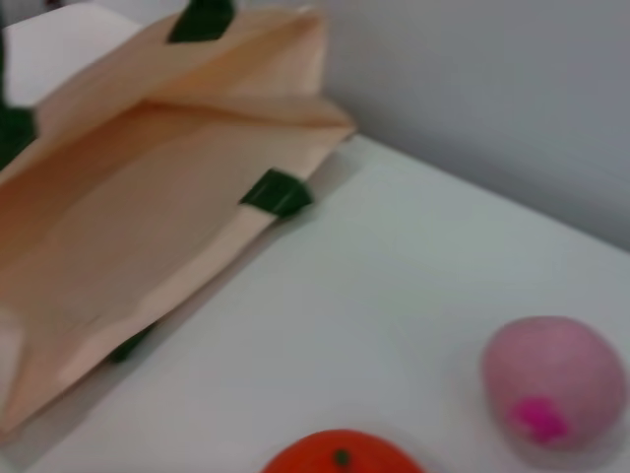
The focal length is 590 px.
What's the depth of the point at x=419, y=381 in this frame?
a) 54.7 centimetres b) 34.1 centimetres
b

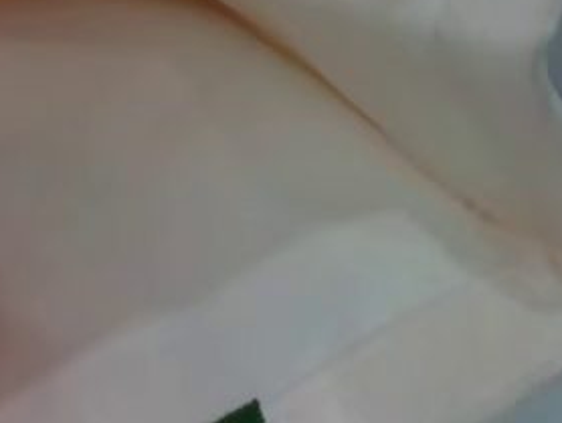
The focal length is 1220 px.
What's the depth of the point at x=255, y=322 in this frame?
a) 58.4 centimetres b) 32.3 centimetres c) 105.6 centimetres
b

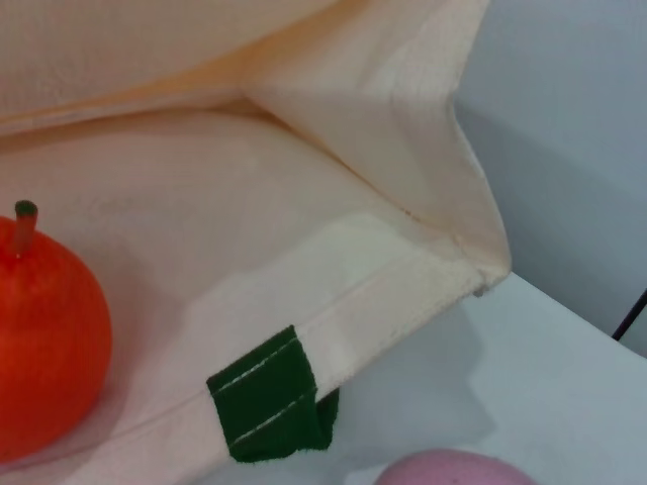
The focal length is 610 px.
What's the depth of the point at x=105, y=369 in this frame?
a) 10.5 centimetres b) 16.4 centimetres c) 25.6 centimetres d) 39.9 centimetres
c

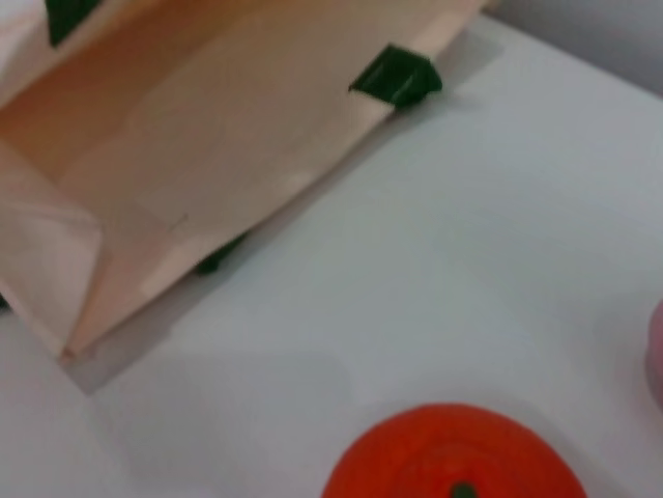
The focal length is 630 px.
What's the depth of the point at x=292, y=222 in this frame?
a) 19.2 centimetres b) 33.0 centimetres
b

